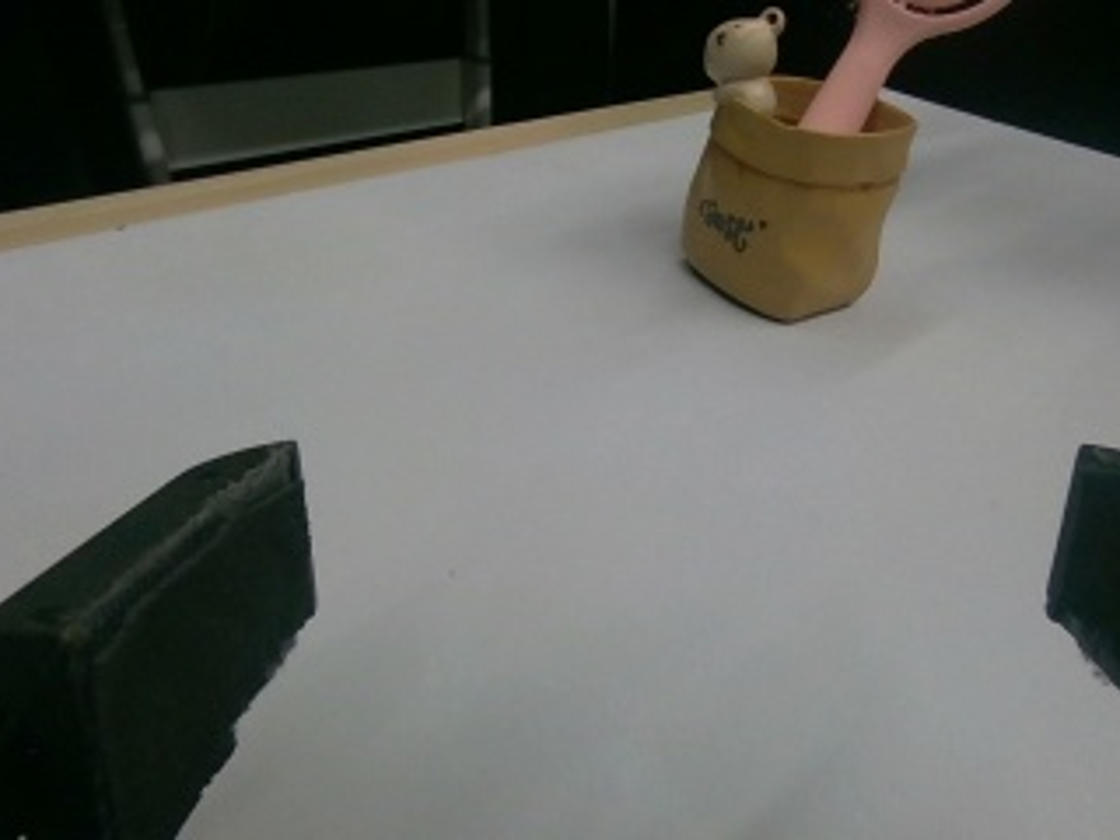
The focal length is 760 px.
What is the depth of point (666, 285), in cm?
33.1
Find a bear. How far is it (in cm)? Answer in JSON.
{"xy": [743, 57], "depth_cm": 28.3}
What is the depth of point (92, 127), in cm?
133.5
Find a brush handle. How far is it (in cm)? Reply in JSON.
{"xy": [852, 78], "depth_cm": 29.3}
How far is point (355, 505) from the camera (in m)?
0.211
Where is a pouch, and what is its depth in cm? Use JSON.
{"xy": [799, 211], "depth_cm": 28.2}
